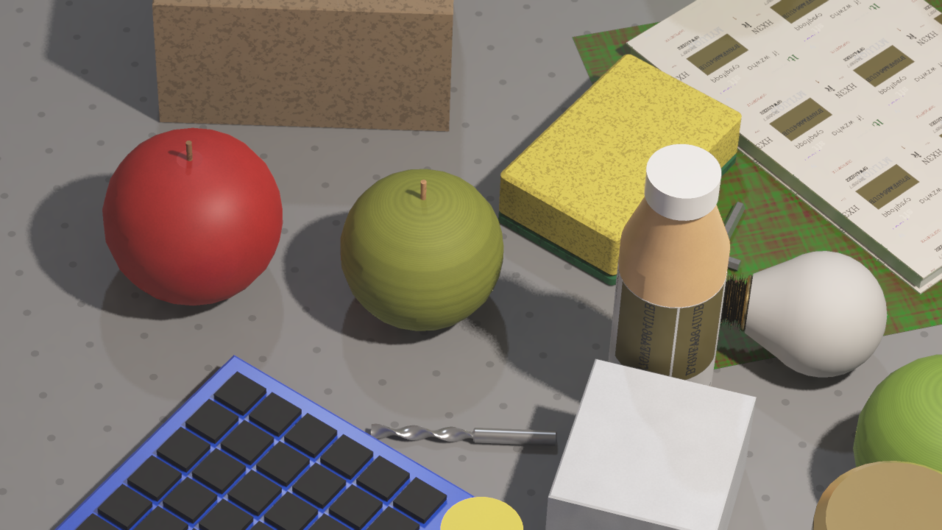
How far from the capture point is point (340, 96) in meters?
1.415

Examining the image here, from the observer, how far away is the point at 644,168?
4.507ft

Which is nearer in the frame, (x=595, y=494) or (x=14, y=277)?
(x=595, y=494)

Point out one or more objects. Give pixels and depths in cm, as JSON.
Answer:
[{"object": "bulb", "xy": [811, 312], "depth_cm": 130.0}]

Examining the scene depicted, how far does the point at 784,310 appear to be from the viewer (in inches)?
51.43

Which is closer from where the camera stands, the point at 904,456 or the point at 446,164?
the point at 904,456

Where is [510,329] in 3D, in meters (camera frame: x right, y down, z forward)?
(0.017, 0.028, 1.351)

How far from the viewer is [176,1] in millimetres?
1374

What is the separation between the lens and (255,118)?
4.680 ft

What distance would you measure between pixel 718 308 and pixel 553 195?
0.406 feet

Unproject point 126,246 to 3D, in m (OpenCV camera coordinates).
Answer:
(-0.148, -0.008, 1.315)

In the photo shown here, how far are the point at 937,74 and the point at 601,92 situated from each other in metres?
0.168

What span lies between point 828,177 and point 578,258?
4.95 inches

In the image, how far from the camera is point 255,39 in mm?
1388

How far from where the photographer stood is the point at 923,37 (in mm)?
1467

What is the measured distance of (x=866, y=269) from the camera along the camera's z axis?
1.319m

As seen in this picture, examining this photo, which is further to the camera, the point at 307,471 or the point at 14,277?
the point at 14,277
